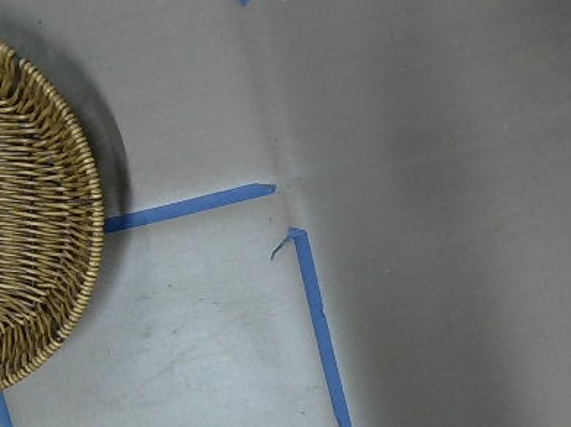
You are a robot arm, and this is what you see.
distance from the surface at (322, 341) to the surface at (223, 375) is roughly 7.3 cm
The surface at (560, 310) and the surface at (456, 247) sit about 8.2 cm from each other.
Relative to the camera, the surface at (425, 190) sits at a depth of 44.6 cm.
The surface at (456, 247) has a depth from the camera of 44.9 cm.
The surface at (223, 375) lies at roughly 46.7 cm from the camera.
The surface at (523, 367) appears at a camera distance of 45.4 cm.
